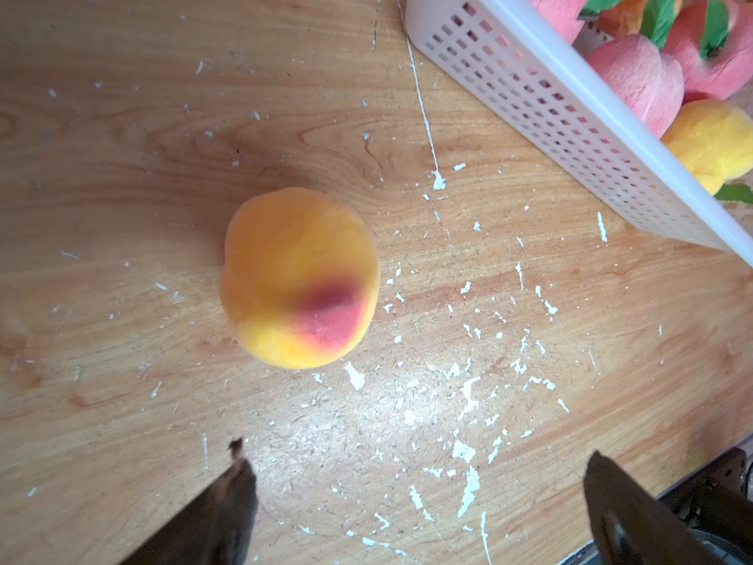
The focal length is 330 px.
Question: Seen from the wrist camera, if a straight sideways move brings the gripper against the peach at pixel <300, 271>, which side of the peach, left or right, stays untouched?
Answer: left

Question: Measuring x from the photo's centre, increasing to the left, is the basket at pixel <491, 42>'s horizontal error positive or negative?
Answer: negative

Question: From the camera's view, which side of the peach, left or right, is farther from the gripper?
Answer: left

